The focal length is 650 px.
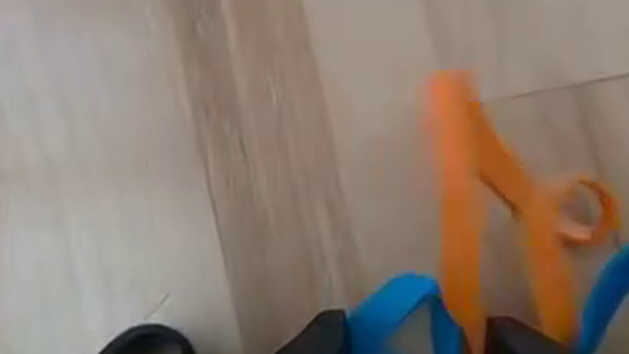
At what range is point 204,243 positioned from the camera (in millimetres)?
111

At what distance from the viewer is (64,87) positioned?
0.12m

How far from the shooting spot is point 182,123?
0.379 feet

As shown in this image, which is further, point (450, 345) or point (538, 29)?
point (538, 29)

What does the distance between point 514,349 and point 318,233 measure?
40 mm

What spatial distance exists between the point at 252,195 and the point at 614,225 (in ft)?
0.22

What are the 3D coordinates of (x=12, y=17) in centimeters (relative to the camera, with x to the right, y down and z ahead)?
(-5.1, -2.7, 11.7)

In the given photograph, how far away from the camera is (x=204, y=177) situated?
0.11m

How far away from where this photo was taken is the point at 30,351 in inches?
4.07

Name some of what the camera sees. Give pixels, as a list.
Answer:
- orange rubber band [474,211]

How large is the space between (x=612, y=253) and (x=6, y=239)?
107 mm

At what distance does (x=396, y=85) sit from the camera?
122mm

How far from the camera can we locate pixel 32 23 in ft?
0.38

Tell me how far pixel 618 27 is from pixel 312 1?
0.06m

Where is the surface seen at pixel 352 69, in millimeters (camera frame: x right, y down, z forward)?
(7, -20, 122)

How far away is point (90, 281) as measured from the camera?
0.351 ft
